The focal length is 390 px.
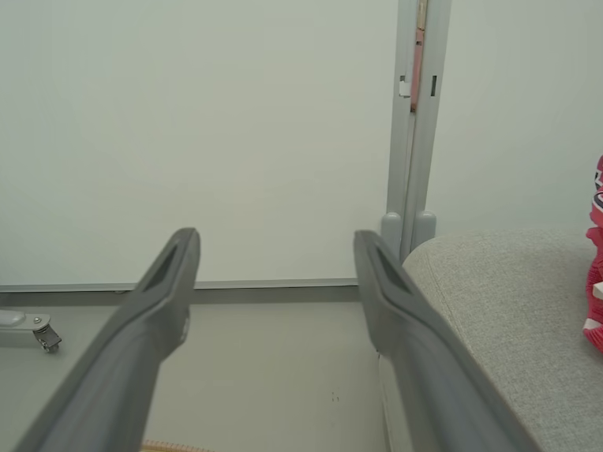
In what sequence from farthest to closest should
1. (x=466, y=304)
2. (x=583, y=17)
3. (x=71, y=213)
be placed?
(x=71, y=213), (x=583, y=17), (x=466, y=304)

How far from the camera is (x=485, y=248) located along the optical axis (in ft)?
1.52

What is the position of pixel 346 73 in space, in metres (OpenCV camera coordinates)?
(0.080, -0.269, 0.681)

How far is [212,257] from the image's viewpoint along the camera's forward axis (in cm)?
84.3

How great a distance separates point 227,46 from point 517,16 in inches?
19.05

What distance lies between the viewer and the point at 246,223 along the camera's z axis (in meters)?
0.81

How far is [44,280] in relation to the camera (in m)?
0.87

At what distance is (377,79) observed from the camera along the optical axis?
2.259 feet

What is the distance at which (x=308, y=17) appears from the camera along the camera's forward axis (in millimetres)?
637

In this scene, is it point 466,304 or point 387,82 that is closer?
point 466,304

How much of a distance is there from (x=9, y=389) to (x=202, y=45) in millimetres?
758

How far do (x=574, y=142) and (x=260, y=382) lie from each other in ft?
2.39

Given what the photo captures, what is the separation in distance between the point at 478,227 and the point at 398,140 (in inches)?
10.09

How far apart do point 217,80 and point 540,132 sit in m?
0.59

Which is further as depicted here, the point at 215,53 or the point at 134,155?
the point at 134,155

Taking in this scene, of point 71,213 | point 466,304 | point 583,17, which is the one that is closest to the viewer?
point 466,304

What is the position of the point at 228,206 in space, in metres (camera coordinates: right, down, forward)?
(-0.150, -0.040, 0.790)

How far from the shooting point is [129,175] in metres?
0.75

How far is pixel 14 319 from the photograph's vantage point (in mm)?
763

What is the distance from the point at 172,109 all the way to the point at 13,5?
0.33 meters

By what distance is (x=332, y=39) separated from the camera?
0.66 m

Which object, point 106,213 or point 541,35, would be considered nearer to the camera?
point 541,35

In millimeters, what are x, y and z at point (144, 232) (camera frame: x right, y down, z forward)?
(-341, 15, 813)
